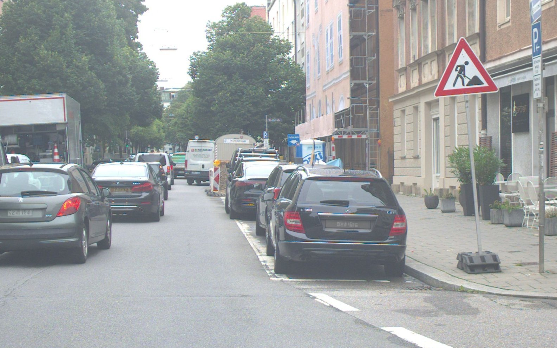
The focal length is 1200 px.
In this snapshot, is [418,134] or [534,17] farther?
[418,134]

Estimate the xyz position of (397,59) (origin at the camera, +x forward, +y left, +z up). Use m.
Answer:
(51.02, -5.02, 4.82)

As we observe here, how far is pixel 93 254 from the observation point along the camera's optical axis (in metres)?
17.3

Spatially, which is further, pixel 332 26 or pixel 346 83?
pixel 332 26

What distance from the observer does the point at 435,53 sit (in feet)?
134

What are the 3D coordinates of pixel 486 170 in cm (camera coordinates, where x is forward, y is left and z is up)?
(2649, -457, 7)

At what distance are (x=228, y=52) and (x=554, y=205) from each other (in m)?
54.3

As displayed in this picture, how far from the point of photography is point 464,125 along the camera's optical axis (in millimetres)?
37323

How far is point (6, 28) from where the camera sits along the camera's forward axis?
6936 centimetres

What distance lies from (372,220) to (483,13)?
66.7 ft

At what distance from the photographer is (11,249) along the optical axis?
55.4 ft

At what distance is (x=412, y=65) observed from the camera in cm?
4625

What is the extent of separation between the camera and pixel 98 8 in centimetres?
6123

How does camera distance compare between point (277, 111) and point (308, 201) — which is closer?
point (308, 201)

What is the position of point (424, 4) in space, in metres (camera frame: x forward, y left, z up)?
(43.09, -5.23, 6.01)

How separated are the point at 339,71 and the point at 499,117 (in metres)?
25.9

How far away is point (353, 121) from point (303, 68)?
59.7 feet

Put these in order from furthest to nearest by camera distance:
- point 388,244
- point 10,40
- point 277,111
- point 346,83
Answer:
point 277,111, point 10,40, point 346,83, point 388,244

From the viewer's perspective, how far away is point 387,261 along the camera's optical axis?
15748 mm

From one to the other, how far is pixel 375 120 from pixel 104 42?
14.7 metres

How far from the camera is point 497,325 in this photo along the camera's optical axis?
11.2 m

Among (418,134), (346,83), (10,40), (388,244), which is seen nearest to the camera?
(388,244)

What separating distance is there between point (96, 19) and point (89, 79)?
4.16 meters
